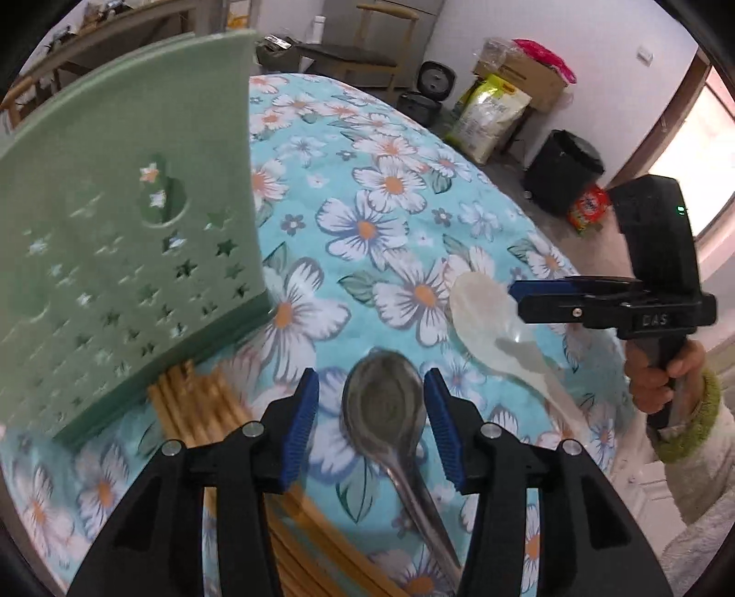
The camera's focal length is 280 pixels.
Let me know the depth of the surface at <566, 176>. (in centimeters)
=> About 107.8cm.
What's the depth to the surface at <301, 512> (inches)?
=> About 4.2in.
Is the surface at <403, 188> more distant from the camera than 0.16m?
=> Yep.
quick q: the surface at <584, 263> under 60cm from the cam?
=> Nope.
